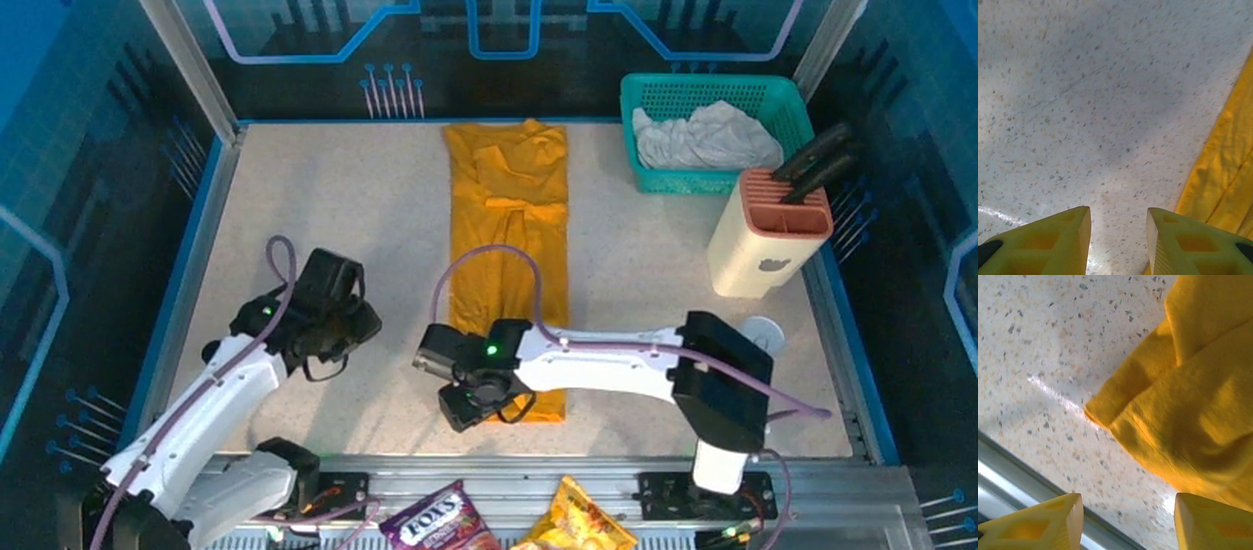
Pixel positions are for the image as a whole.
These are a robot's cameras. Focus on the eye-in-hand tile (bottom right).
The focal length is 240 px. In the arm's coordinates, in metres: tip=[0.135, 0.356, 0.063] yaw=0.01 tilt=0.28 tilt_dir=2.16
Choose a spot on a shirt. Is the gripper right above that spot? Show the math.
Shirt: at (1223, 389)
Where the gripper would land: (1137, 470)
Offset right in the image ≈ 0.037 m
Offset up in the image ≈ 0.043 m
Image right, in the arm's axes = (cos(yaw), sin(yaw)) = (cos(0.01), sin(0.01)) = (1.000, 0.010)
Image up, in the arm's axes = (-sin(yaw), cos(yaw)) = (-0.010, 1.000)
Move = offset right · image right + offset up · image up = 0.037 · (1.000, 0.010) + 0.043 · (-0.010, 1.000) = (0.037, 0.043) m
Target = tip + move = (0.135, 0.356) + (0.037, 0.043) = (0.172, 0.399) m
Distance to move = √(0.037² + 0.043²) = 0.057 m
Lined up (within 0.02 m)? 0.057 ≥ 0.02, so no
